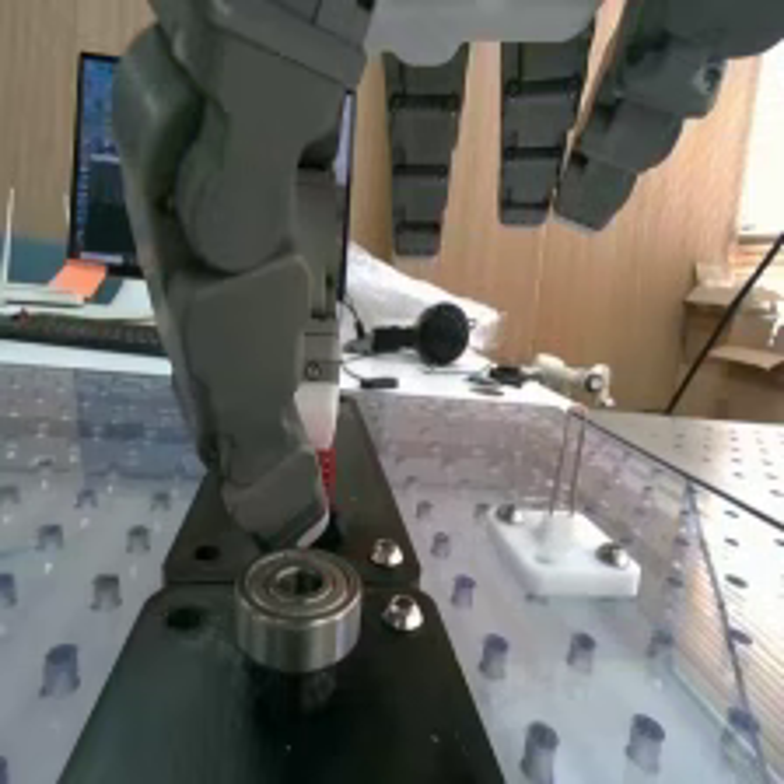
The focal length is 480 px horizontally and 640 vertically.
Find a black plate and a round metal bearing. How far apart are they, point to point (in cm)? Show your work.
Black plate: pixel (393, 701), depth ≈ 9.1 cm
Round metal bearing: pixel (302, 614), depth ≈ 8.3 cm
Offset across the image ≈ 2.2 cm
Depth offset = 9.1 - 8.3 = 0.8 cm
Distance = √(offset across the image² + depth offset²) = √(2.2² + 0.8²) = 2.3 cm
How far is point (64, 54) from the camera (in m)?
2.345
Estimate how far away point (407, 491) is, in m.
0.209
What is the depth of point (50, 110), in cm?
235.6
